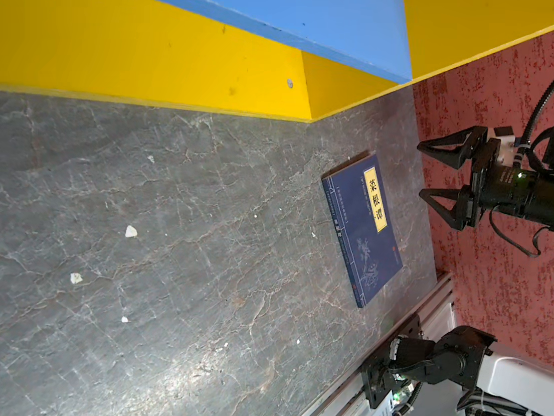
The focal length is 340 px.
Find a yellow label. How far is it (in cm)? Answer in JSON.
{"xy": [373, 189], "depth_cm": 52.7}
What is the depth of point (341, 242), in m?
0.471
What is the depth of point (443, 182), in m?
0.775
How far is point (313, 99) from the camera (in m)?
0.414
